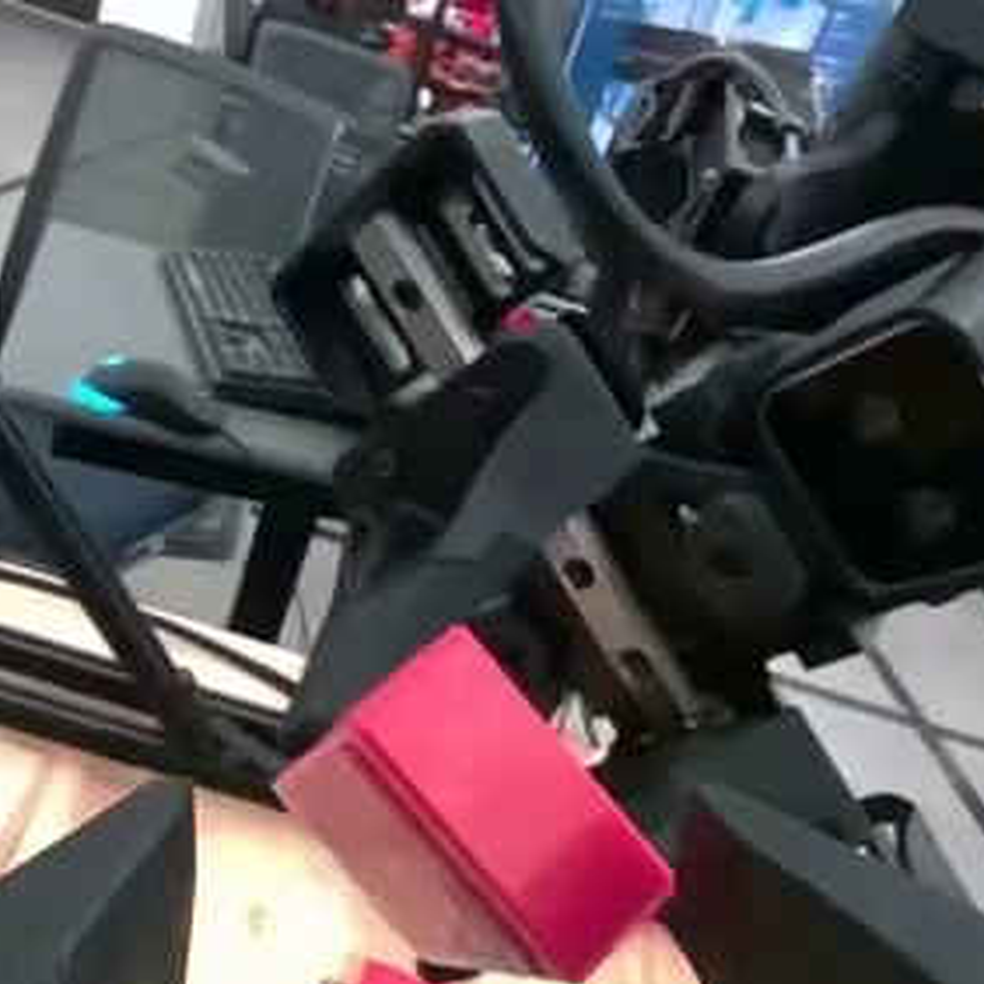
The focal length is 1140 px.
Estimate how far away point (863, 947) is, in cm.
7.5
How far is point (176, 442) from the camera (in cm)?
100.1
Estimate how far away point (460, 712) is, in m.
0.117
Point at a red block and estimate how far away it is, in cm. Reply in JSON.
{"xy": [484, 842], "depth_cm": 11.3}
